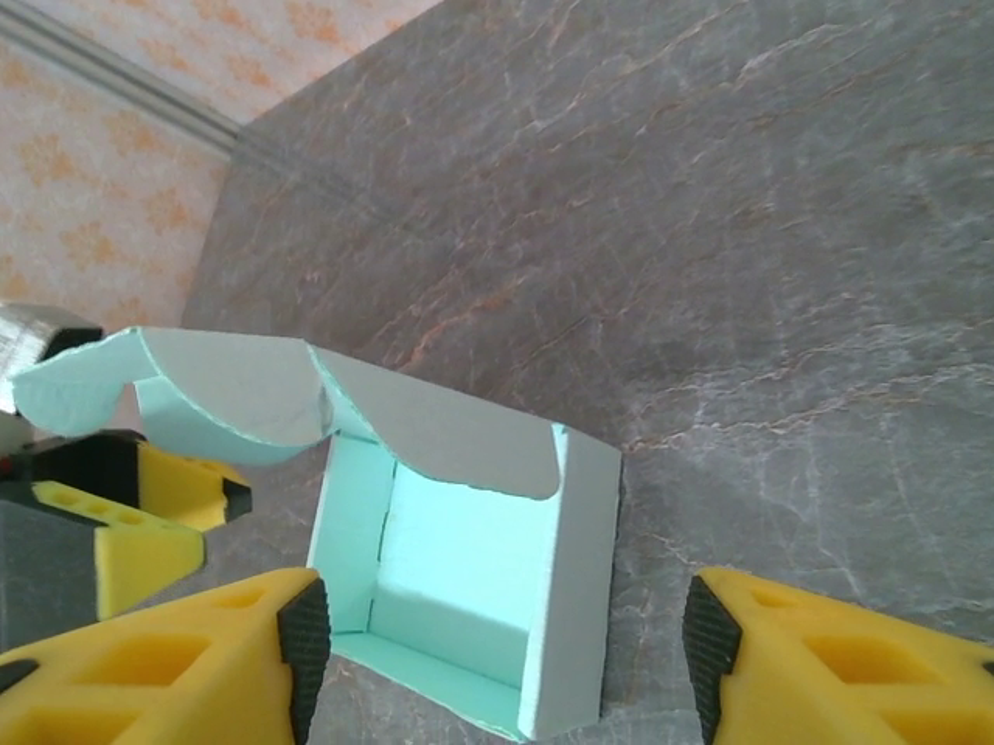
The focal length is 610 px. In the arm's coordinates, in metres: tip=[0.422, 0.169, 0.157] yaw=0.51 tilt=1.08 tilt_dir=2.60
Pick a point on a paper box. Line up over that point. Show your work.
Paper box: at (463, 536)
Where the gripper would land: (809, 613)
Error right in the image: about -0.151 m
Error up in the image: about 0.039 m
Image right, in the arm's axes = (cos(yaw), sin(yaw)) = (cos(0.51), sin(0.51)) = (0.873, 0.488)
Image up, in the arm's axes = (-sin(yaw), cos(yaw)) = (-0.488, 0.873)
Move = error right * image right + error up * image up = -0.151 * (0.873, 0.488) + 0.039 * (-0.488, 0.873) = (-0.151, -0.040) m
Target = tip + move = (0.422, 0.169) + (-0.151, -0.040) = (0.271, 0.129) m
Distance to move = sqrt((-0.151)^2 + (-0.040)^2) = 0.156 m
Lined up already (within 0.02 m)? 0.156 >= 0.02, so no
